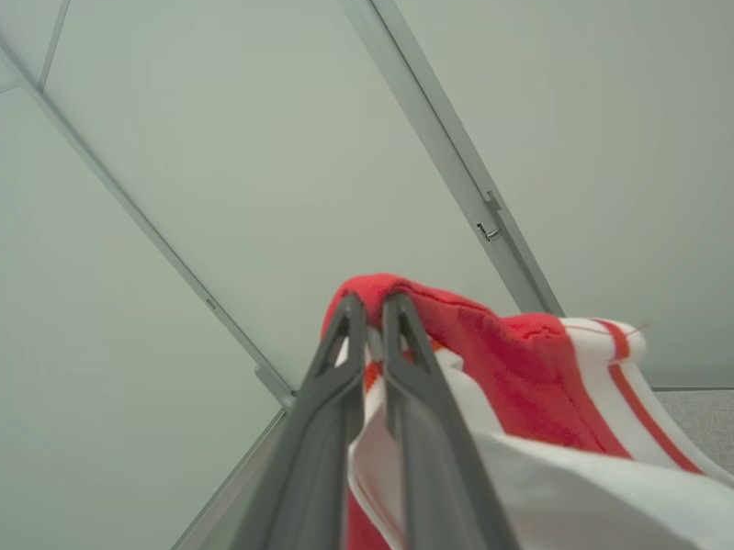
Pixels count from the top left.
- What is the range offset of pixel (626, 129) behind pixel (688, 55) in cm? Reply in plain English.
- Roughly 7 cm farther from the camera.
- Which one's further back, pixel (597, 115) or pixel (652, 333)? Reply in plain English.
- Probably pixel (652, 333).
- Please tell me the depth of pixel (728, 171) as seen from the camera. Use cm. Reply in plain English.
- It's about 47 cm away.
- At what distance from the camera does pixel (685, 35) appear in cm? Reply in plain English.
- About 42 cm from the camera.
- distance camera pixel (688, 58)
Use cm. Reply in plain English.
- 43 cm.
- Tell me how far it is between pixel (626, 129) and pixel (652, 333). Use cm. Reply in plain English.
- Looks like 30 cm.
